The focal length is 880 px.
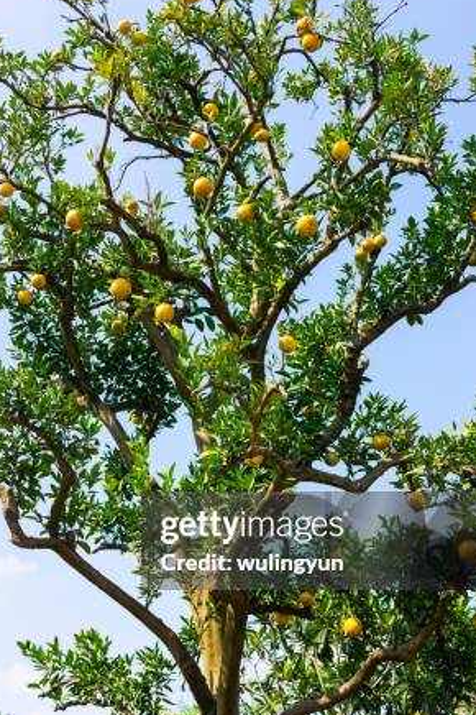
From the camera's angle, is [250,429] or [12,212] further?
[12,212]

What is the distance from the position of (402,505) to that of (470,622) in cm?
178

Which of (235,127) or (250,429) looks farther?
(235,127)

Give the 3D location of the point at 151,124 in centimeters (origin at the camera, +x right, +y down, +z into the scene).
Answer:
(-87, -235, 893)

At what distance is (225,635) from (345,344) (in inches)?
118

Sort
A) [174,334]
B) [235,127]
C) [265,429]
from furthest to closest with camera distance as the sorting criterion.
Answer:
[235,127], [265,429], [174,334]

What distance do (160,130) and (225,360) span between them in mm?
3920

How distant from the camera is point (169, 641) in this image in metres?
8.01

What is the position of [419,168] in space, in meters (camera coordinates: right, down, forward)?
(1.75, -1.83, 8.64)

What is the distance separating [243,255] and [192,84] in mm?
2011

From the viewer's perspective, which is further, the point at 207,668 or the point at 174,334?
the point at 207,668

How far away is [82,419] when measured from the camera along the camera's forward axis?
8265 mm

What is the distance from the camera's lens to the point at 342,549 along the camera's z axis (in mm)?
7962

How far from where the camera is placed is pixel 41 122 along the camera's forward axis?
9228 millimetres

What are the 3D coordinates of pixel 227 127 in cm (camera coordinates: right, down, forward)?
(-10, -215, 834)

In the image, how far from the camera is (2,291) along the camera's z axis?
9.93 meters

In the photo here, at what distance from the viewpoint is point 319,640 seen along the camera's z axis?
28.1ft

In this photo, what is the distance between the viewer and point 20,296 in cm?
892

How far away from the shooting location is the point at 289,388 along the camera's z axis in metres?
8.15

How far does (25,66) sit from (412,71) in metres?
3.89

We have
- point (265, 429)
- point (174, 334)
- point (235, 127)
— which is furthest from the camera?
point (235, 127)

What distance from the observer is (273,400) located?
736 cm

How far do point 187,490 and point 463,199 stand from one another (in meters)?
4.11
